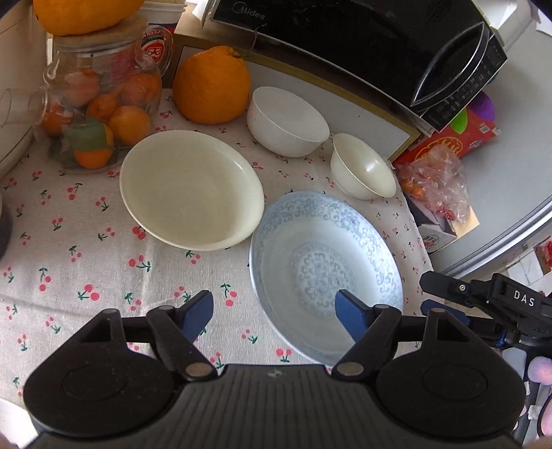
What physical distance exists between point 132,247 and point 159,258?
0.076ft

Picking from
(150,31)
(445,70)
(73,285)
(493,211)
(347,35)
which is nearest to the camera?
(73,285)

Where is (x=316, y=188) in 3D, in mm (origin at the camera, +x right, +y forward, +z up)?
(52, 305, 56)

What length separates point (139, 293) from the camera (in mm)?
159

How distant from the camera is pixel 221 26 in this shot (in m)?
0.297

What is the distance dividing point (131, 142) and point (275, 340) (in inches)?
8.33

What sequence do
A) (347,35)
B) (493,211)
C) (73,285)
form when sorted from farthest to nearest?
(493,211) → (347,35) → (73,285)

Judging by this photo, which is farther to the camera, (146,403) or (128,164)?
(128,164)

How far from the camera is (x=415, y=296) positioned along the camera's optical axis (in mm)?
292

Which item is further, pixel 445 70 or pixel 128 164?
pixel 445 70

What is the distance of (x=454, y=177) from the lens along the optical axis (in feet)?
1.794

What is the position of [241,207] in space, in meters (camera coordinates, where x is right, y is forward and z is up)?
(-0.026, 0.208, 0.022)

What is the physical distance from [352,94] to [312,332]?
0.362 meters

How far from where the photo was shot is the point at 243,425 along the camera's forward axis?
40 mm

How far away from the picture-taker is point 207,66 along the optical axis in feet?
0.708

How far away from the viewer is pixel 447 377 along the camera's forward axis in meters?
0.047

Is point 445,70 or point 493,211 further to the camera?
point 493,211

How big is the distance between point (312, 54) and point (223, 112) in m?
0.134

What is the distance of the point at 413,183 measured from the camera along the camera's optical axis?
0.578m

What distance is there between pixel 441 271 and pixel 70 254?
92.0 cm

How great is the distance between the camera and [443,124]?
1.197 ft

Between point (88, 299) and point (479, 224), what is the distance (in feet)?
2.924

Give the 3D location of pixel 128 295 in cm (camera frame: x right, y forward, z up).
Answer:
(-10.1, 15.4, -4.2)
